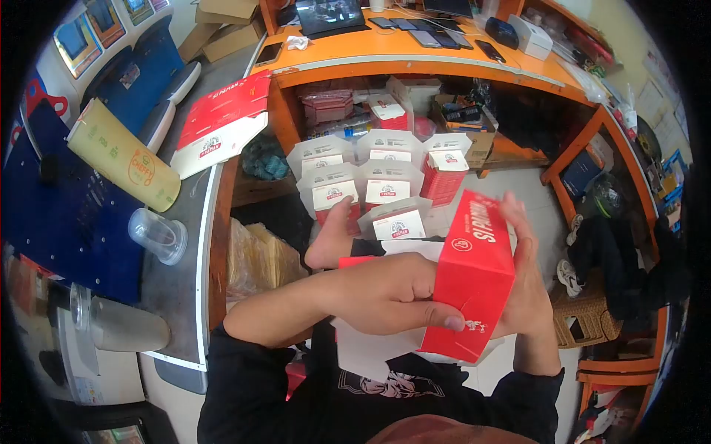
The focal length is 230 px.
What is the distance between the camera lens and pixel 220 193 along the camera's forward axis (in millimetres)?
437

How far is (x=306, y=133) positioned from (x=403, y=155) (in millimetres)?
681

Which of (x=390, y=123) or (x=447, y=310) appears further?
(x=390, y=123)

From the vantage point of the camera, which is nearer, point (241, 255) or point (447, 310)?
point (447, 310)

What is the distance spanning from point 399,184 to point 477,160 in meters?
0.531

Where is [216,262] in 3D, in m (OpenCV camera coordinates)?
(-0.260, 0.082, 0.384)

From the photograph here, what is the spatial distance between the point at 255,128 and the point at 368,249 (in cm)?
39.2

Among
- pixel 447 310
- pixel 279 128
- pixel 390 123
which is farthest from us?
pixel 390 123

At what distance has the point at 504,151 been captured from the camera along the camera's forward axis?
3.833 ft

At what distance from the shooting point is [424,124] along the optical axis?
105.3cm

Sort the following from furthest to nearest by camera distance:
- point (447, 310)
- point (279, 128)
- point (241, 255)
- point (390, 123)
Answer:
point (390, 123) → point (279, 128) → point (241, 255) → point (447, 310)

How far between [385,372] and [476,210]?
0.622ft

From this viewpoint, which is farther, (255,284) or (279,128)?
(279,128)

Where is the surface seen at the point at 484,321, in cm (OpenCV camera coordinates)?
(10.8, 8.2, 14.8)

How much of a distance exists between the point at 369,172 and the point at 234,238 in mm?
605

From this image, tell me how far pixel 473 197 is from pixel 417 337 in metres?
0.181

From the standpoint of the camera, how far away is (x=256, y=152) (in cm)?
95.8

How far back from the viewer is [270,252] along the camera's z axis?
65.0 centimetres

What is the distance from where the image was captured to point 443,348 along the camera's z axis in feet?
0.590

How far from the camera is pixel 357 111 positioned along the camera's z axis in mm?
1292

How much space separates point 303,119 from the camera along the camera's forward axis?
1235mm

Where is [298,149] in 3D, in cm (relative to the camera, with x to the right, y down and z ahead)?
(-21.7, -29.5, 91.1)

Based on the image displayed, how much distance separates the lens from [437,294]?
168 mm
